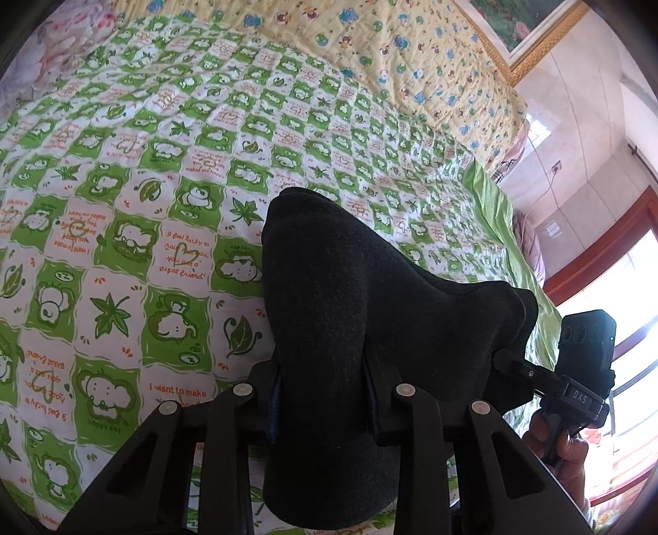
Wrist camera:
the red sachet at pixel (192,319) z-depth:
Red sachet not found
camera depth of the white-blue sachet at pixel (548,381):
Not visible
camera-to-spot at (305,207) distance:
138 mm
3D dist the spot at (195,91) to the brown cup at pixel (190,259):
No brown cup visible
